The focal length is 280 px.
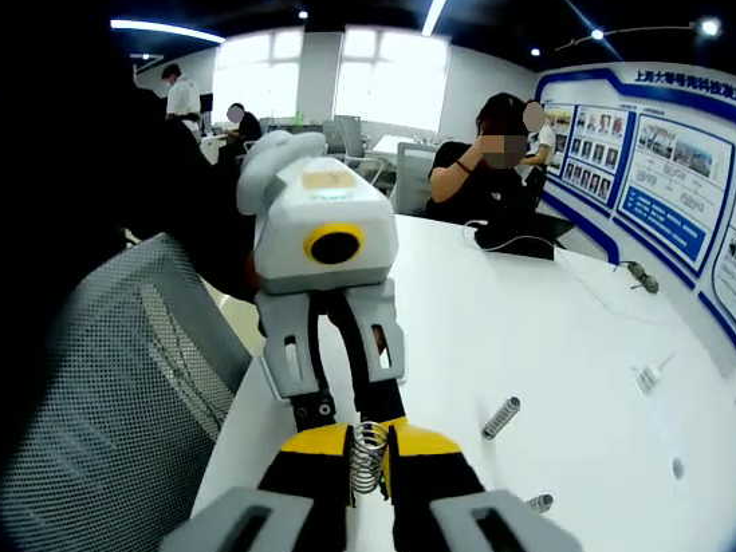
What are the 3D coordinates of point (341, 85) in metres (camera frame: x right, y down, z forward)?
(-0.447, -3.163, 3.884)

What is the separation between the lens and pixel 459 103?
12.401 ft

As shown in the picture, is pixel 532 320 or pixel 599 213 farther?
pixel 599 213

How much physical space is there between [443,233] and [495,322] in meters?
0.311

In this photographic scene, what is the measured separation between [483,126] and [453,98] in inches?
155.53

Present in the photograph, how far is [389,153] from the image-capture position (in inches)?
73.78

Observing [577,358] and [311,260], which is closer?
[311,260]

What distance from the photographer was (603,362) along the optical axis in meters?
0.318

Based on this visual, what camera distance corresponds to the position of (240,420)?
0.719ft

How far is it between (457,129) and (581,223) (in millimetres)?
2526

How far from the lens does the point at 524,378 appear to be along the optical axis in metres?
0.294

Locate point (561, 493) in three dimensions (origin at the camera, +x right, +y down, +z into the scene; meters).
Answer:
(0.188, 0.207, 0.162)

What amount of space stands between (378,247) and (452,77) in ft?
16.010

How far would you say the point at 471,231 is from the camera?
0.693m

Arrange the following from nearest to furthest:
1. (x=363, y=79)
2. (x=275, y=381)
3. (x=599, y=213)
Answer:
(x=275, y=381) < (x=599, y=213) < (x=363, y=79)

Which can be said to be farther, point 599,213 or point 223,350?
point 599,213

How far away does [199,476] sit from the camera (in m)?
0.181

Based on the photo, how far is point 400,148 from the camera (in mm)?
1187

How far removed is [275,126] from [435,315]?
490.1 cm

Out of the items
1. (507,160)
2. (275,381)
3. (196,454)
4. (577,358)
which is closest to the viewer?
(275,381)

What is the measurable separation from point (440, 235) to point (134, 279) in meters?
0.595

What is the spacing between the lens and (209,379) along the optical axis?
0.798 ft

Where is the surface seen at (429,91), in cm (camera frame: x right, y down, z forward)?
(96.9, -297.7, 377.0)
